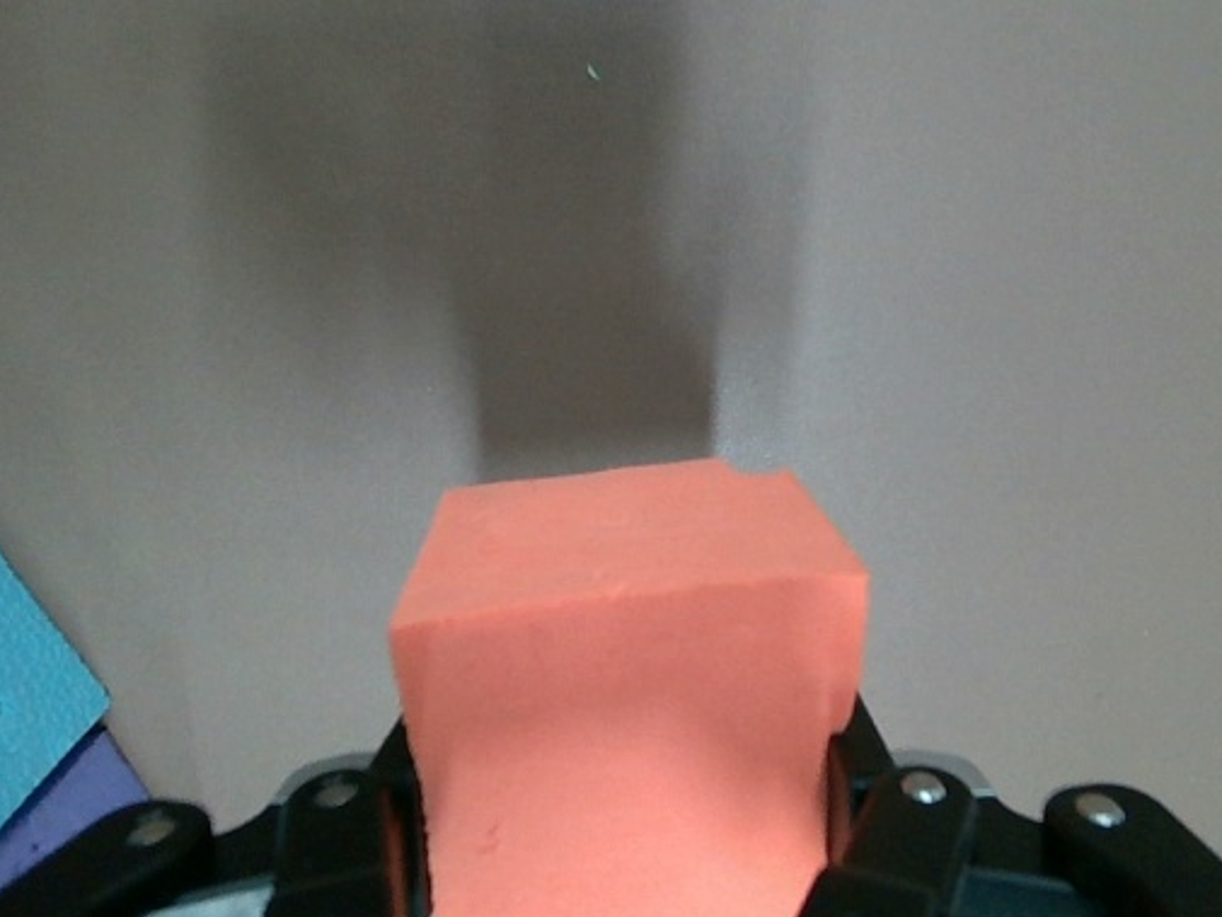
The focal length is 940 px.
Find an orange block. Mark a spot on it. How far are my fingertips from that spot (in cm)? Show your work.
Where the fingertips would meet: pixel (643, 693), depth ≈ 16.4 cm
Orange block: pixel (627, 644), depth ≈ 12.1 cm
Ahead = object depth - fingertip depth = 12.1 - 16.4 = -4.3 cm
Right of the fingertips ≈ 0.1 cm
Down from the fingertips ≈ -2.2 cm
Straight-line distance = √(ahead² + right² + down²) = √((-4.3)² + 0.1² + (-2.2)²) = 4.8 cm
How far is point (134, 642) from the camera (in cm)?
24.3
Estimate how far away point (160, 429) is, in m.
0.234
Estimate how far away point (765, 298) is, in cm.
24.7
